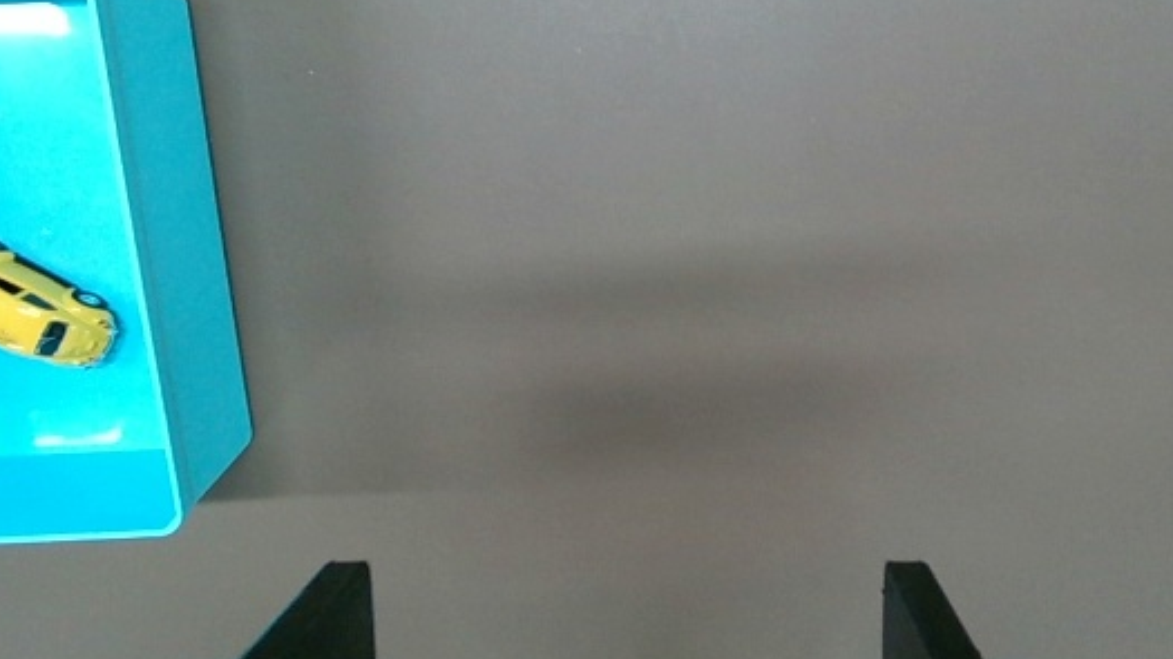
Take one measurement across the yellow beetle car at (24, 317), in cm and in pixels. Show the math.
Actual span ≈ 5.1 cm
Endpoints: (8, 349), (49, 272)
Apparent span = √((49 - 8)² + (349 - 272)²) = 87 px
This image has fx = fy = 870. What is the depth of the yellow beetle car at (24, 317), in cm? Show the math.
Depth = focal length · actual span / apparent span = 870 · 5.1 / 87 = 51.0 cm
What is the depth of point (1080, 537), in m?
0.594
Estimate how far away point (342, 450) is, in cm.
58.6
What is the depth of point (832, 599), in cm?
60.6
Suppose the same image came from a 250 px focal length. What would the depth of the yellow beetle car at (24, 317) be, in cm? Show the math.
Depth = focal length · actual span / apparent span = 250 · 5.1 / 87 = 14.7 cm
